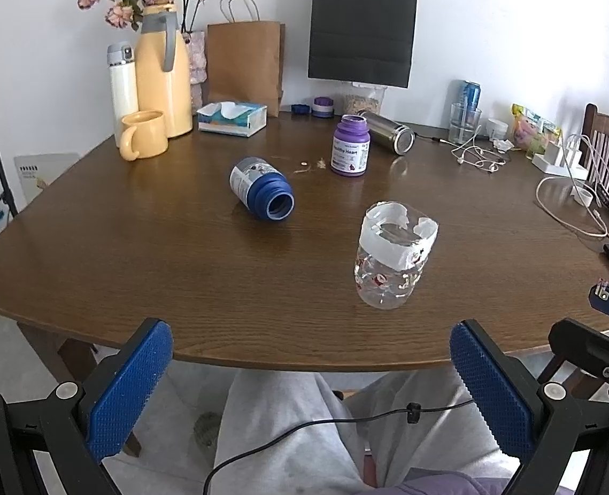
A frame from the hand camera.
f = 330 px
> State how much farther from the camera pixel (218, 411) is than pixel (45, 364). Measure in cm. Format: JSON
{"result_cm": 48.9}
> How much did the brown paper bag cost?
I can't tell the bag's price from the photo.
> Compute the depth of the yellow mug at (144, 142) in camera coordinates. Measure in cm. Format: JSON
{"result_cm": 56.4}
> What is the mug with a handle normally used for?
Drinking hot drinks
> What's the 3D distance the brown wooden table at (152, 270) to the purple jar at (350, 147) (cm)? Format: JSON
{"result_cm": 36.4}
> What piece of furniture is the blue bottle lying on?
The brown table
> Which is further off, the brown wooden table at (152, 270) or the spot at (262, 195)? Format: JSON
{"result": "spot at (262, 195)"}
